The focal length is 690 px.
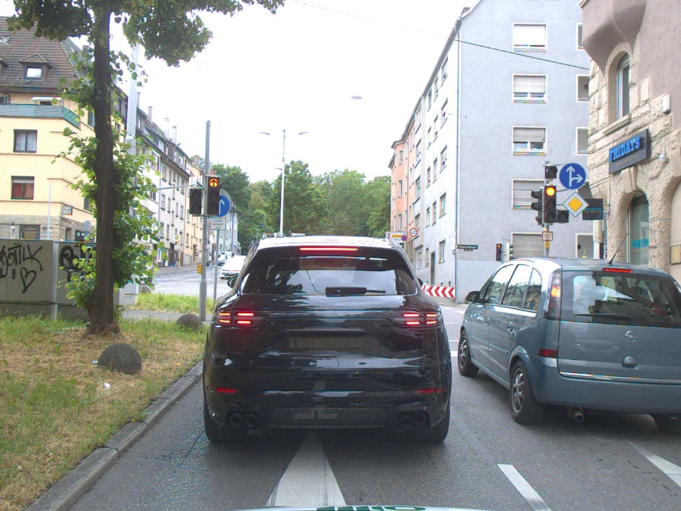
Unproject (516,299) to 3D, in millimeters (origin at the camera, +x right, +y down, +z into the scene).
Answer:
(1940, 463, 7573)

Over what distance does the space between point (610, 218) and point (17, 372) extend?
46.3ft

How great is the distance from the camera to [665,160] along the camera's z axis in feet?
46.0

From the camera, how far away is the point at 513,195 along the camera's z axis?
119ft

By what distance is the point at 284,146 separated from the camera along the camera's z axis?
154 feet

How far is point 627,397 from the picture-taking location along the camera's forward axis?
6144 millimetres

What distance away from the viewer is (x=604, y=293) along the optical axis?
652cm

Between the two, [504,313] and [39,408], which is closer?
[39,408]

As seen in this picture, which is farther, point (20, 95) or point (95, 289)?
point (20, 95)

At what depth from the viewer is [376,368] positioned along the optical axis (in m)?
4.84

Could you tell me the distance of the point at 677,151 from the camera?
13.5 m

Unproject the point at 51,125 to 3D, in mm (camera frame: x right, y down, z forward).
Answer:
(-19546, -8373, 46294)

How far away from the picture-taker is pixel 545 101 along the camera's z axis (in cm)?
3674

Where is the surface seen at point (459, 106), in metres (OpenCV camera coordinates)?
(6.42, -7.70, 37.28)

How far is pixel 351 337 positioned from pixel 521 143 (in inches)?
1336

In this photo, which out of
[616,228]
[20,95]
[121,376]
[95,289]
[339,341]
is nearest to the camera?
[339,341]

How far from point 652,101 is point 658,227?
2.65 meters

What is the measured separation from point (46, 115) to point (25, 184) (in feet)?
15.3

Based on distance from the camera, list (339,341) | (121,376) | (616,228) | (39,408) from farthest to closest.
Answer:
(616,228), (121,376), (39,408), (339,341)

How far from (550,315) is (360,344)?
233 cm

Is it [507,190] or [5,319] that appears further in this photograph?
[507,190]

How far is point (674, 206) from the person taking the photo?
46.6ft

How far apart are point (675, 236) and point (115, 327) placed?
11.1 m
